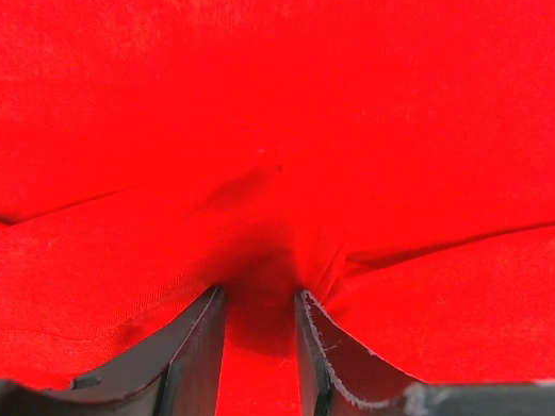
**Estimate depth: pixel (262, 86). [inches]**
5.1 in.

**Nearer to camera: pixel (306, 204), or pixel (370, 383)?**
Pixel (370, 383).

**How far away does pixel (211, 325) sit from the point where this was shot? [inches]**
4.5 in.

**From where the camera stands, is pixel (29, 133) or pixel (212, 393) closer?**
Pixel (212, 393).

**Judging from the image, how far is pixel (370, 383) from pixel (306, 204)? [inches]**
3.0 in.

